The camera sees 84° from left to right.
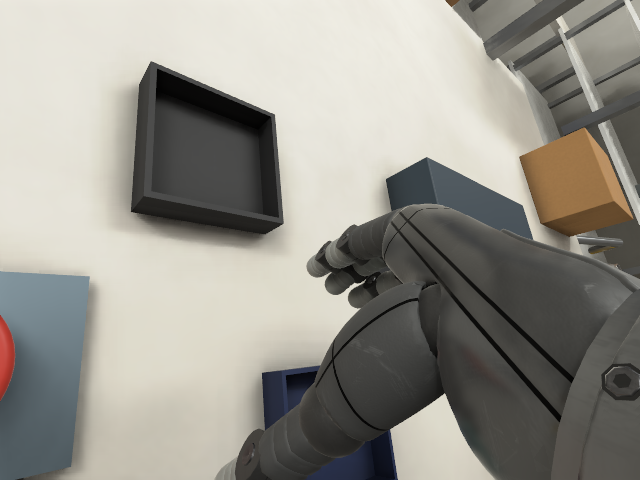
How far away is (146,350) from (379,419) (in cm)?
17.4

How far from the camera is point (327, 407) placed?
0.083 m

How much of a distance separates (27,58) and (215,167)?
0.407 ft

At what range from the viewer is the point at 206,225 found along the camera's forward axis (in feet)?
0.848

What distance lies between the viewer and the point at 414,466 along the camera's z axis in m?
0.322

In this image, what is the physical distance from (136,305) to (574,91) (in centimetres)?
451.5

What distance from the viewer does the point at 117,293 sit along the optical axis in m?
0.207

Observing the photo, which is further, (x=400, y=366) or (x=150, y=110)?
(x=150, y=110)

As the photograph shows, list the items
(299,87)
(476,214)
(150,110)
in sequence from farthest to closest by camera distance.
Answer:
(476,214), (299,87), (150,110)

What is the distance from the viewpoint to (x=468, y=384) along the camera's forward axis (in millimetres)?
60

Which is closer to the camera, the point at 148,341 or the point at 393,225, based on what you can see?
the point at 393,225

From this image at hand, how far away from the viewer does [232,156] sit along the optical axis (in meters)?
0.287

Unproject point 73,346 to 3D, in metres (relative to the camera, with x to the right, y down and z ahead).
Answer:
(-0.124, 0.053, 0.180)

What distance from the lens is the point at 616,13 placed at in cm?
360.5

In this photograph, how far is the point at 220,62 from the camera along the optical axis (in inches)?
12.50

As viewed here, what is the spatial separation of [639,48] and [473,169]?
12.910ft

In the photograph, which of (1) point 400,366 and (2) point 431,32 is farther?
(2) point 431,32

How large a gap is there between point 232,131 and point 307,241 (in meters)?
0.112

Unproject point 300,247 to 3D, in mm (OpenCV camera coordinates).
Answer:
(-17, 7, 312)

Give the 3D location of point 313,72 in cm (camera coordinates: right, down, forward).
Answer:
(-0.7, -19.1, 40.8)

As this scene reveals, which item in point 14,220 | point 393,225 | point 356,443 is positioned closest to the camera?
point 356,443

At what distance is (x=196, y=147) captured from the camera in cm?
26.7

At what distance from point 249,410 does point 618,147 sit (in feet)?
12.471
